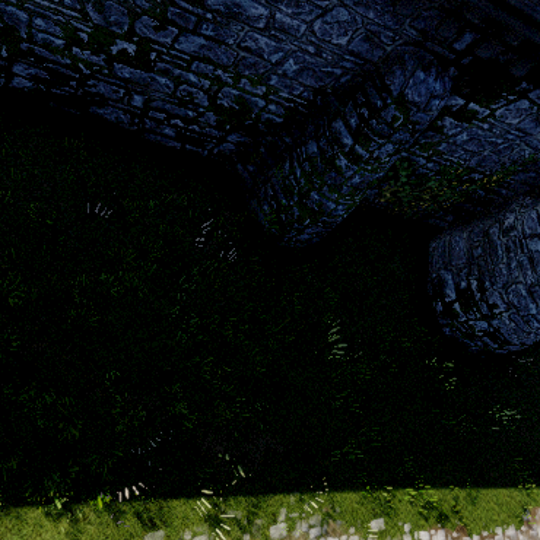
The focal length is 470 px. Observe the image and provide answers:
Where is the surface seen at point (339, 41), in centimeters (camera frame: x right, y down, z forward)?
(133, -443, 856)

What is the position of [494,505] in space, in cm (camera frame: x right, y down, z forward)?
(638, 659, 1415)

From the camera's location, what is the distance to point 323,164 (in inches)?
421

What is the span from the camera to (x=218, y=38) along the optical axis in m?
8.59

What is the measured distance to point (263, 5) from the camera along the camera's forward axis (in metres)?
7.81

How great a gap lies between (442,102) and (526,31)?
2.00 m

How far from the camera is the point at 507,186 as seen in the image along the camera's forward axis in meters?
13.8

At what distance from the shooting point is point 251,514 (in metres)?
10.8

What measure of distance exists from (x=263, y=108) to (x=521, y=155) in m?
7.05

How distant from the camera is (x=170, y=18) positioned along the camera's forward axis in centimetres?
815

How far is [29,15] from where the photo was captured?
8.17m

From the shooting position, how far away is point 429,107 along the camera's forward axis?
30.3 ft

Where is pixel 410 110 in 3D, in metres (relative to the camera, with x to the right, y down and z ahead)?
(2.87, -3.31, 9.26)

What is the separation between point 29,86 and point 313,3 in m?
6.63

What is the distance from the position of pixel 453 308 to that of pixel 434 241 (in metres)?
2.47

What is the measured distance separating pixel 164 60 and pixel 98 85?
184cm

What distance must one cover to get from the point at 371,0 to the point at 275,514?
35.2 ft

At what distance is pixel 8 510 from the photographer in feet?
28.9
